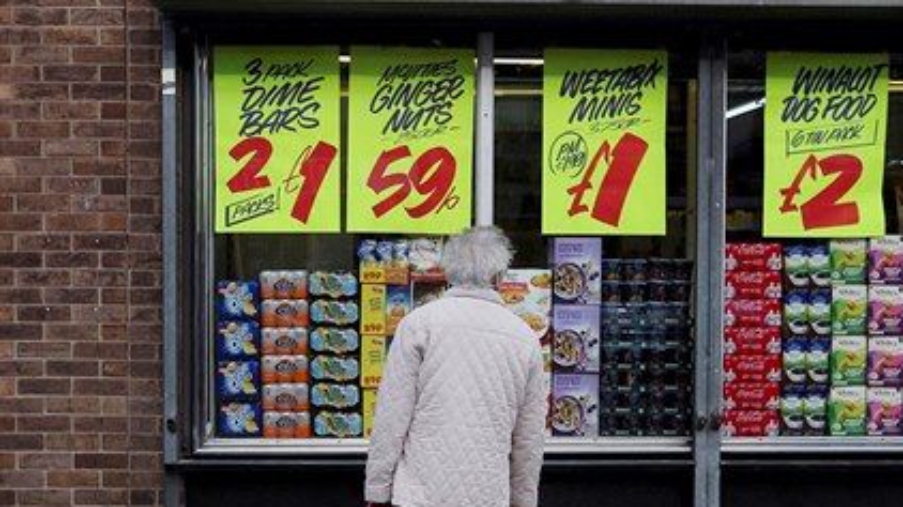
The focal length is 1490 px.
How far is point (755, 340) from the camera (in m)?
7.367
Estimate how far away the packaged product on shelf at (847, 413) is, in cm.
739.5
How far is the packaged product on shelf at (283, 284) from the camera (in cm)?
721.1
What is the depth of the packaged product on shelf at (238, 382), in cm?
719.5
